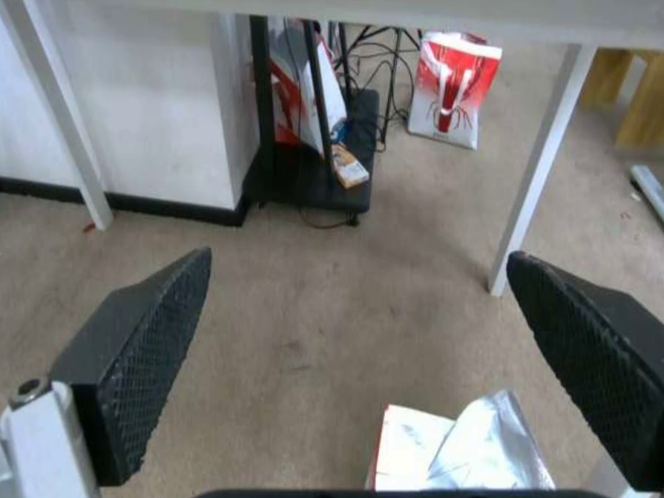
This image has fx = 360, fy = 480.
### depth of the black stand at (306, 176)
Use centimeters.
about 118 cm

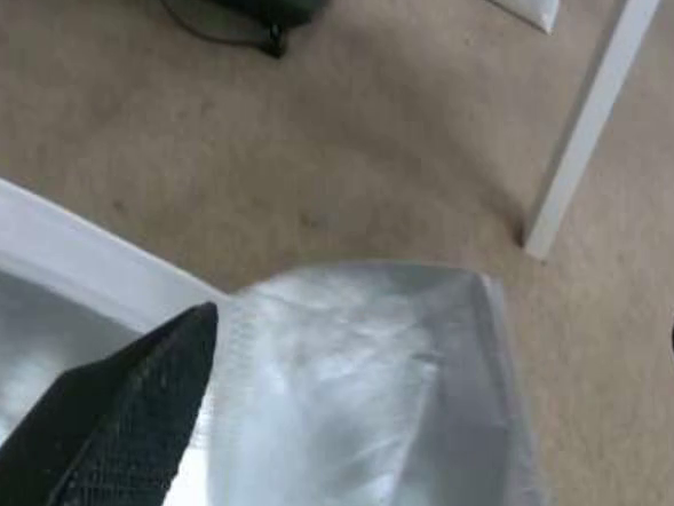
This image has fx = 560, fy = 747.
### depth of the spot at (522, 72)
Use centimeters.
about 104 cm

